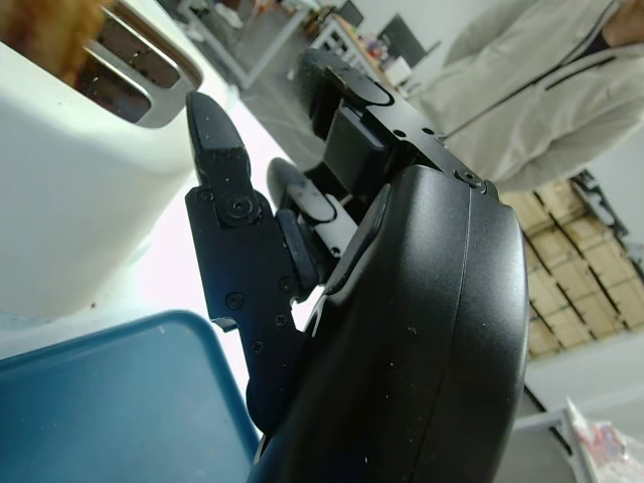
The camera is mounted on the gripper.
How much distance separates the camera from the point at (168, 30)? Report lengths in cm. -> 17.4 cm.
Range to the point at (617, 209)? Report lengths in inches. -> 96.9 in.
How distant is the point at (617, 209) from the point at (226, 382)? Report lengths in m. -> 3.423 m.
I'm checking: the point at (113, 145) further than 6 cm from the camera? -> Yes.
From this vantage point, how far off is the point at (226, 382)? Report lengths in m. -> 0.253 m.
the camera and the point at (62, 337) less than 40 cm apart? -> Yes.
